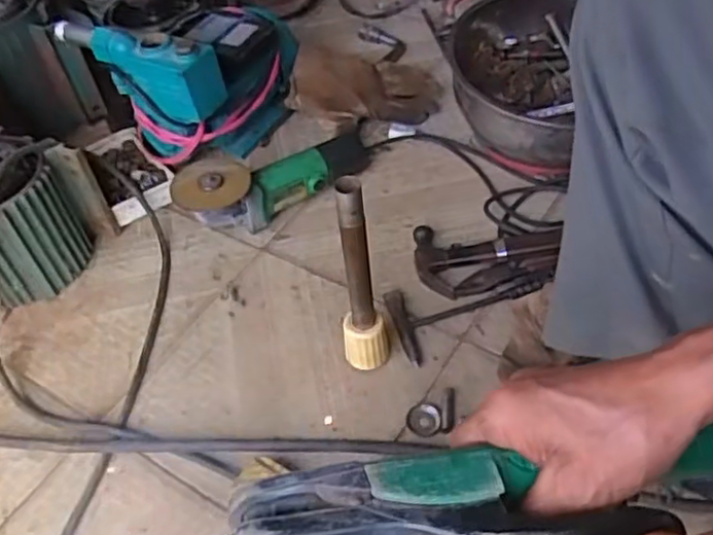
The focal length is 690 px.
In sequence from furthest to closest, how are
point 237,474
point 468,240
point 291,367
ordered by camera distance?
point 468,240 → point 291,367 → point 237,474

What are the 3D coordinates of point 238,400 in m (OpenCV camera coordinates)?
(-0.131, 0.147, 0.767)

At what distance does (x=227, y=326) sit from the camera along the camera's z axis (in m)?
0.84

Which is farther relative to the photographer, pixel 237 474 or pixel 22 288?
pixel 22 288

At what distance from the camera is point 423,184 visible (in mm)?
982

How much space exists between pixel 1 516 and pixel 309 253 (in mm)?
451

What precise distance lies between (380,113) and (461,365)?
0.46 metres

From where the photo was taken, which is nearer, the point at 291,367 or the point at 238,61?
the point at 291,367

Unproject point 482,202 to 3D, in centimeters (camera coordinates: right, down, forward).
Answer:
(17.0, -8.8, 94.1)

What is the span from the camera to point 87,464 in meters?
0.74

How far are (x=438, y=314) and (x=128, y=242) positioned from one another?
439mm

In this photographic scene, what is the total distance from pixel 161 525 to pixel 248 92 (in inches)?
24.11

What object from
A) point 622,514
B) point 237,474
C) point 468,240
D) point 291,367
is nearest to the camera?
point 622,514

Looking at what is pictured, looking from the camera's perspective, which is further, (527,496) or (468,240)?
(468,240)

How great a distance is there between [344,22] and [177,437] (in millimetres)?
865

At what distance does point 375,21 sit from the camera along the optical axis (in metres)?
1.28

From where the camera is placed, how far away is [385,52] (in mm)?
1226

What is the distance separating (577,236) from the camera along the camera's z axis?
22.09 inches

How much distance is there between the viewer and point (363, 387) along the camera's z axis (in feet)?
2.52

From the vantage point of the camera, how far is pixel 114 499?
2.319ft

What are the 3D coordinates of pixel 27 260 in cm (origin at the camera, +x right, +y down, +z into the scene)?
(-39.6, -0.8, 83.5)

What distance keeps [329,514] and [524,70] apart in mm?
884

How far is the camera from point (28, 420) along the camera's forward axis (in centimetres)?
77.5
